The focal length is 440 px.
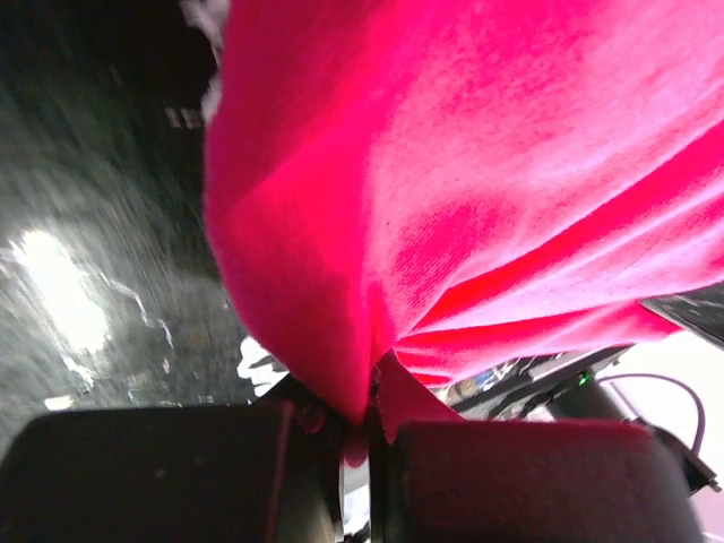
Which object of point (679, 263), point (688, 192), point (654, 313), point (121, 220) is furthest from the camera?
point (654, 313)

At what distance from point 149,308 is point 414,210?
0.223 ft

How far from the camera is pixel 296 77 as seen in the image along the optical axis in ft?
0.226

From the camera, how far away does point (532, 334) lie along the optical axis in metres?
0.204

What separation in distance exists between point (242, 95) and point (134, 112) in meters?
0.017

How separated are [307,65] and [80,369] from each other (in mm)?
97

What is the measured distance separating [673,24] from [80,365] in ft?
0.528

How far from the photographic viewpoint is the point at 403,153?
0.295ft

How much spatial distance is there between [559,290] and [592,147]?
0.072 m

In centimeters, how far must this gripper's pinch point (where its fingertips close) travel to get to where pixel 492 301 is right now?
4.7

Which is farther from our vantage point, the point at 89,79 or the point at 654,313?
the point at 654,313

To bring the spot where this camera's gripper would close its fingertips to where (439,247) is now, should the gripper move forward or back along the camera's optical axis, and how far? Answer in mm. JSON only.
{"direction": "back", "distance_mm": 34}

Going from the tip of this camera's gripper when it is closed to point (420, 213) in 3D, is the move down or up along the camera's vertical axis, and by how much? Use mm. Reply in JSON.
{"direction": "up", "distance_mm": 34}

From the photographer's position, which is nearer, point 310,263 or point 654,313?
point 310,263

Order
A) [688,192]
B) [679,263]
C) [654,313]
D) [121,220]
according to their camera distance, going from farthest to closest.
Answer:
[654,313], [679,263], [688,192], [121,220]

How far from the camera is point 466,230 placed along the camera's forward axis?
117mm

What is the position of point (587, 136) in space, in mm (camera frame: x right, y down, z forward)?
(56, -35, 108)

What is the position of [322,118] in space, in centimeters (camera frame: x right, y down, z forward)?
(-0.7, -2.7, 7.4)

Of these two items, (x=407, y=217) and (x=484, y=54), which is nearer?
(x=484, y=54)

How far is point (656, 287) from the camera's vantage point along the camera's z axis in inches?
7.52

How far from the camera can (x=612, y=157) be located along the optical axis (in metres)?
0.120

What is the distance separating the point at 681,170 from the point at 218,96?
5.50 inches

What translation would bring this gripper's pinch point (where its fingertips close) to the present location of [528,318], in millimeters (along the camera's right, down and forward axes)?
(72, -1, 38)

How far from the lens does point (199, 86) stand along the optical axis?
0.231 feet

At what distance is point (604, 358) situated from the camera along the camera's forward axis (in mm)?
486

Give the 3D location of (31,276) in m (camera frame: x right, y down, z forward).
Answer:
(-0.064, 0.000, 0.084)

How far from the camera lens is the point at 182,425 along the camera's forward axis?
1.37 inches
